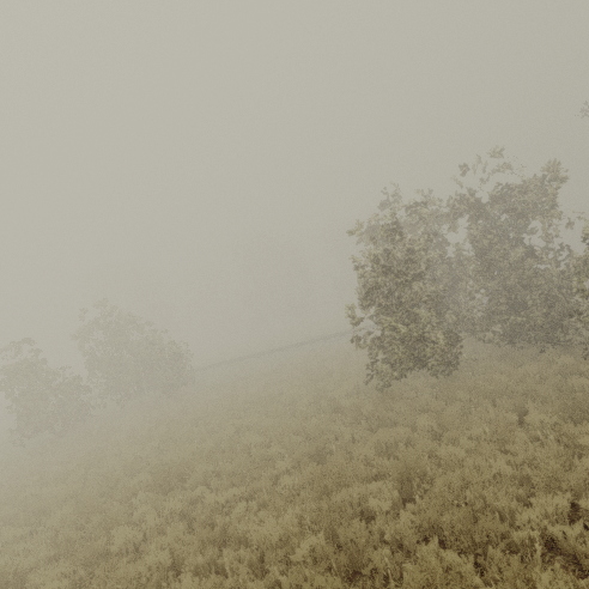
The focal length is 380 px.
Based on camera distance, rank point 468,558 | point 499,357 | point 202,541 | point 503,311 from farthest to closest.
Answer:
point 499,357 > point 503,311 > point 202,541 > point 468,558

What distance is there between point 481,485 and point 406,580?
2455 millimetres

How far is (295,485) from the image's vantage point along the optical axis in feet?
28.7

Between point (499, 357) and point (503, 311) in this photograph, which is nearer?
point (503, 311)

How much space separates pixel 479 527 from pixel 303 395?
10.8 metres

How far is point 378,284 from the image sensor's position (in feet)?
33.5

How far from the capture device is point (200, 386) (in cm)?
2561

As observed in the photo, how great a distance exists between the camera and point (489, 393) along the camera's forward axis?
10965 mm

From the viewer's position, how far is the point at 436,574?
4.90 m

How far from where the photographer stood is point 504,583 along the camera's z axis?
4808mm

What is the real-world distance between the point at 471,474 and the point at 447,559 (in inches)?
77.2

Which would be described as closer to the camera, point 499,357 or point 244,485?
point 244,485

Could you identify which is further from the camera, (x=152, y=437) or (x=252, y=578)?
(x=152, y=437)

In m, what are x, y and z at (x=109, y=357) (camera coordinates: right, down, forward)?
(-11.61, 3.87, 23.45)

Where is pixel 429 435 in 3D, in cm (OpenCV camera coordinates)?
(307, 321, 934)

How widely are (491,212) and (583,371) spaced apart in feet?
20.3

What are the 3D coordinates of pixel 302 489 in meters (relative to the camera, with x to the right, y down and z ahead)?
(0.13, 4.24, 8.76)

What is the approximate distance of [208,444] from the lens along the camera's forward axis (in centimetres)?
1262

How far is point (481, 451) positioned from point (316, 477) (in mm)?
3256

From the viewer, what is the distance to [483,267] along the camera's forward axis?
1343cm

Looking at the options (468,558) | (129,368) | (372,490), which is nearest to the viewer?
(468,558)

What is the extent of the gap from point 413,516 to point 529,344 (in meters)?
11.0
